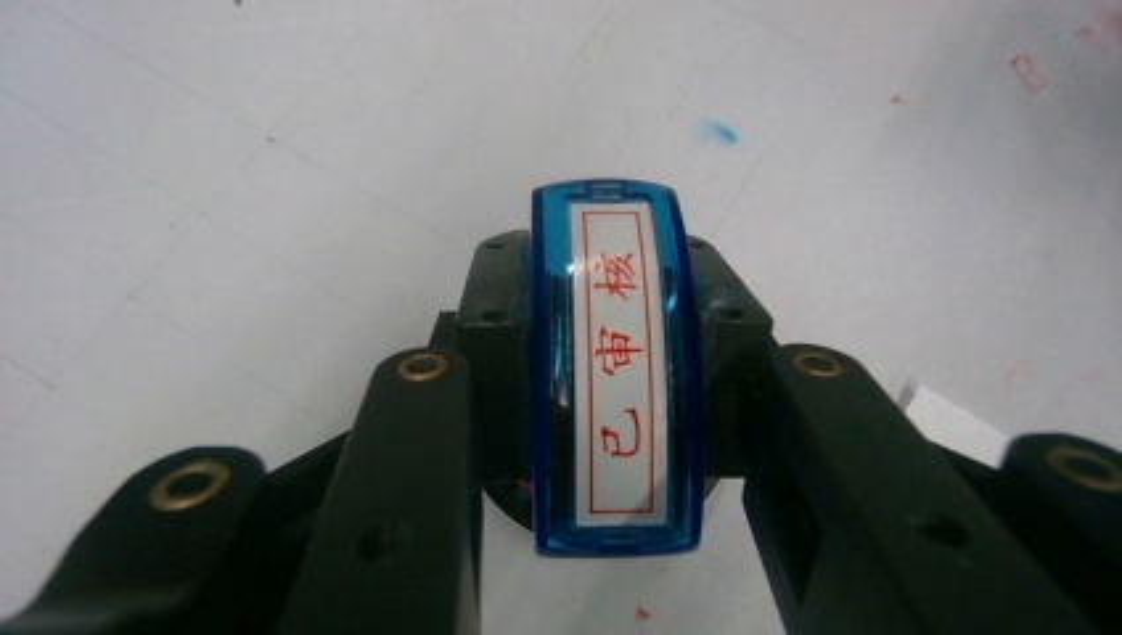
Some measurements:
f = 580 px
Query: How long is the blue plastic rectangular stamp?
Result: About 60 millimetres.
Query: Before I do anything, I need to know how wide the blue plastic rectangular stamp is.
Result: About 25 millimetres.
